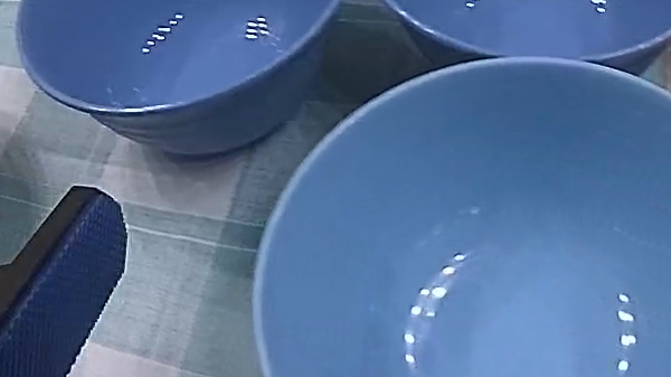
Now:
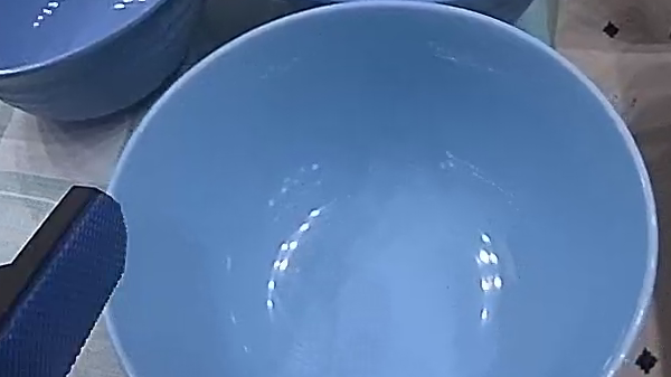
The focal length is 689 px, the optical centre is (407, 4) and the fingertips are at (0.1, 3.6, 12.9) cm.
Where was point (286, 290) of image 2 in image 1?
[420, 335]
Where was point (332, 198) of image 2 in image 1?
[474, 247]
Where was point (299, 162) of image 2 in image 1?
[444, 212]
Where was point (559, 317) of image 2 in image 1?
out of view
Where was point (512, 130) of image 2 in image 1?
[654, 189]
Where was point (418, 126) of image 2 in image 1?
[561, 184]
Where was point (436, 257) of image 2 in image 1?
[572, 311]
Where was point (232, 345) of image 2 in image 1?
out of view
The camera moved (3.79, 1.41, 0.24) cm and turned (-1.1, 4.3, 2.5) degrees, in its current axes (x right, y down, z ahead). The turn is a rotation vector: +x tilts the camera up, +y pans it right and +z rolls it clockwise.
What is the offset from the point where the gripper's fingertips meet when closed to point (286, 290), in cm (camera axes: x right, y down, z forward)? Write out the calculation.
Same point in image 1: (420, 335)
Lens distortion: too large to triangulate
Depth ≈ 23.3 cm
Right of the camera ≈ -4.4 cm
Down from the camera ≈ 10.4 cm
From the fingertips = (right, down, depth) - fingertips = (-4.4, 10.4, 23.3) - (0.1, 3.6, 12.9) = (-4.5, 6.8, 10.4) cm
Between the fingers? no
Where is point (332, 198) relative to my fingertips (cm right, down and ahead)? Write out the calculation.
Same point in image 1: (474, 247)
Lens distortion: small
Corrected for the turn = (474, 247) rotated by (1.1, -4.3, -2.5) degrees = (432, 229)
Parallax in x = 432 - 332 = 100 px
Pixels from centre = 432 - 407 = 25 px
Depth = (focal length · move right - pixels from centre · move ahead) / parallax = (689 · 3.79 - 25 · 0.24) / 100 = (2611.31 - 6) / 100 = 2605.31 / 100 = 26.1 cm
Right of the camera ≈ -2.9 cm
Down from the camera ≈ 7.6 cm
From the fingertips = (right, down, depth) - fingertips = (-2.9, 7.6, 26.1) - (0.1, 3.6, 12.9) = (-3.0, 4.0, 13.2) cm
Between the fingers? no
